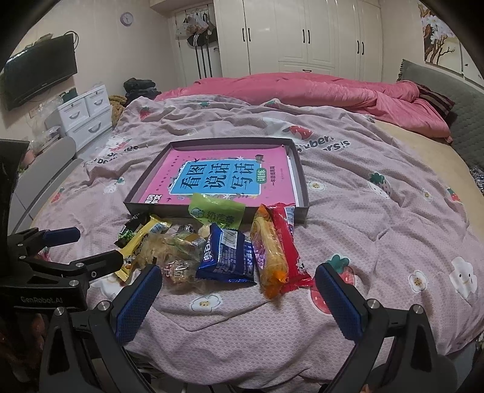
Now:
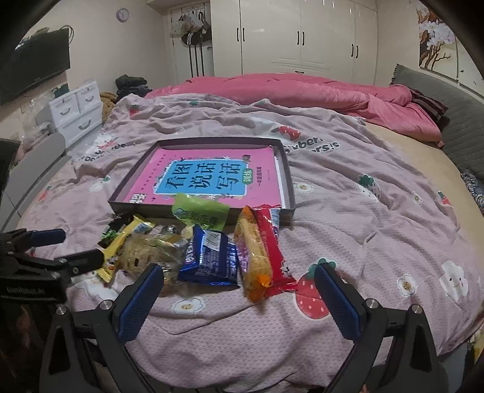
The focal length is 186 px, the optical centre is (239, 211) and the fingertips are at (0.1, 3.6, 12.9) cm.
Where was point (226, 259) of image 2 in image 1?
[243, 257]
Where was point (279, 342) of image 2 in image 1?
[294, 337]
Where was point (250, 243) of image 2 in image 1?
[266, 240]
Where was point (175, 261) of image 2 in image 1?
[194, 259]
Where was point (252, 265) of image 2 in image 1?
[269, 262]
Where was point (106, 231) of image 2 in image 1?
[123, 231]
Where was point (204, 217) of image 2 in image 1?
[220, 216]
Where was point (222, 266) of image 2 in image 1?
[239, 263]
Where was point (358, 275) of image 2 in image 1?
[371, 271]
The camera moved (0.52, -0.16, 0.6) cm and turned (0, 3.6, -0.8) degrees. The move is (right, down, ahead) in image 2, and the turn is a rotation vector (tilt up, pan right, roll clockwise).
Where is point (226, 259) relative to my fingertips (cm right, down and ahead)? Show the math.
Match in image 1: (243, 257)
Lens distortion: small
With the camera's turn undone = (243, 257) rotated by (0, -3.6, 0.8) degrees = (231, 257)
Shift in x = 231 - 226 = 5 px, too small to triangulate
Depth by eye: about 20.6 cm
Right of the camera: about -1.5 cm
Down from the camera: about 5.5 cm
Offset = (right, down, depth) - fingertips = (-1.5, 5.5, 20.6) - (0.1, 3.6, 12.9) = (-1.6, 1.9, 7.7) cm
Between the fingers? no
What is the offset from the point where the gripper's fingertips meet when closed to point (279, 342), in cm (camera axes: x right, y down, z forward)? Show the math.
Match in image 1: (294, 337)
Lens distortion: too large to triangulate
Depth by eye: about 14.6 cm
Right of the camera: about 3.8 cm
Down from the camera: about 12.8 cm
Offset = (right, down, depth) - fingertips = (3.8, 12.8, 14.6) - (0.1, 3.6, 12.9) = (3.7, 9.2, 1.7) cm
Between the fingers? no
